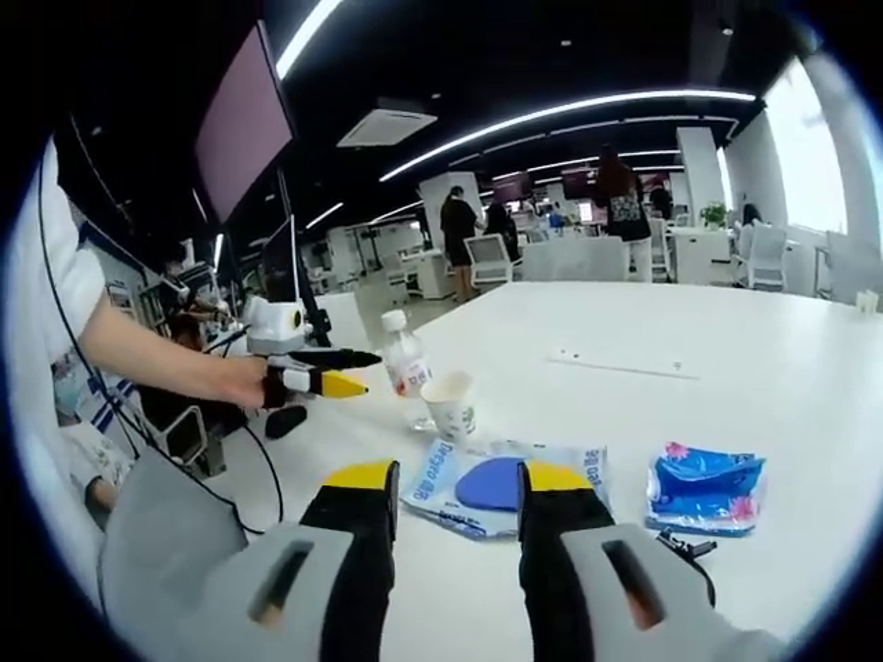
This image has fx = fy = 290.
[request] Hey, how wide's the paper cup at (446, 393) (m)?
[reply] 0.054m.
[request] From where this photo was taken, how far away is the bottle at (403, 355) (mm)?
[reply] 381mm.
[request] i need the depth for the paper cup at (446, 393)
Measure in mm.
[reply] 373mm.
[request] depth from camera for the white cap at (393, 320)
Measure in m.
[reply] 0.379m.
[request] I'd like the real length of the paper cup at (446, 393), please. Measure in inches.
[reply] 3.5in.
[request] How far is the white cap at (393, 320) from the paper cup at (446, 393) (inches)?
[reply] 4.6in.
